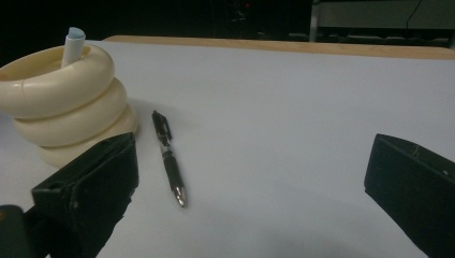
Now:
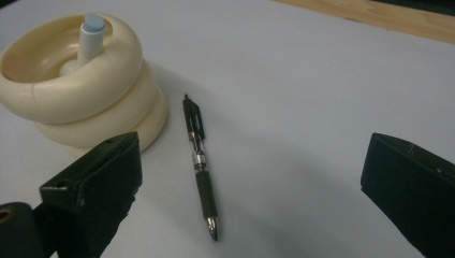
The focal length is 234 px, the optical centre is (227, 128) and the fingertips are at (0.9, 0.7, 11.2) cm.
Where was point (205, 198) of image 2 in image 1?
[171, 174]
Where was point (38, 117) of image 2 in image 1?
[23, 110]
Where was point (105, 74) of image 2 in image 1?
[84, 73]
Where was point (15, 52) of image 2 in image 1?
[7, 74]
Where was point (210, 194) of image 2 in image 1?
[177, 171]
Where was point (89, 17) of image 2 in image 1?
[73, 29]
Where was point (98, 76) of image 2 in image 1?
[79, 75]
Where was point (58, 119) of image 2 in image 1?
[41, 112]
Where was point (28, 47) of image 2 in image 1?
[19, 72]
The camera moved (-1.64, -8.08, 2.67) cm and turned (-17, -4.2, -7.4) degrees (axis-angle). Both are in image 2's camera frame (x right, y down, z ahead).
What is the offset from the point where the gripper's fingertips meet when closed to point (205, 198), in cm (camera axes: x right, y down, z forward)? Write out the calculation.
Match in image 1: (171, 174)
Lens distortion: small
With the camera's turn undone = (171, 174) rotated by (17, 4.2, 7.4) degrees = (189, 98)
Disparity in y = 98 - 198 = -100 px
Pixels from centre = 98 - 128 = -30 px
Depth = (focal length · move down - pixels from centre · move ahead) / disparity = (234 · (-8.08) - (-30) · 2.67) / (-100) = (-1890.72 - (-80.1)) / (-100) = -1810.62 / (-100) = 18.1 cm
Right of the camera = (x - centre x) · depth / focal length = (205 - 227) · 18.1 / 234 = -1.7 cm
Down from the camera = (y - centre y) · depth / focal length = (198 - 128) · 18.1 / 234 = 5.4 cm
From the fingertips = (right, down, depth) - fingertips = (-1.7, 5.4, 18.1) - (0.9, 0.7, 11.2) = (-2.6, 4.7, 6.9) cm
If I closed now, would that point be between the fingertips? no
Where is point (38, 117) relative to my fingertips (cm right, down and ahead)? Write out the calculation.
Match in image 1: (23, 110)
Lens distortion: small
With the camera's turn undone = (23, 110) rotated by (17, 4.2, 7.4) degrees = (44, 13)
Disparity in y = 13 - 117 = -104 px
Pixels from centre = 13 - 128 = -115 px
Depth = (focal length · move down - pixels from centre · move ahead) / disparity = (234 · (-8.08) - (-115) · 2.67) / (-104) = (-1890.72 - (-307.05)) / (-104) = -1583.67 / (-104) = 15.2 cm
Right of the camera = (x - centre x) · depth / focal length = (38 - 227) · 15.2 / 234 = -12.3 cm
Down from the camera = (y - centre y) · depth / focal length = (117 - 128) · 15.2 / 234 = -0.7 cm
From the fingertips = (right, down, depth) - fingertips = (-12.3, -0.7, 15.2) - (0.9, 0.7, 11.2) = (-13.2, -1.4, 4.0) cm
If I closed now, would that point be between the fingertips? no
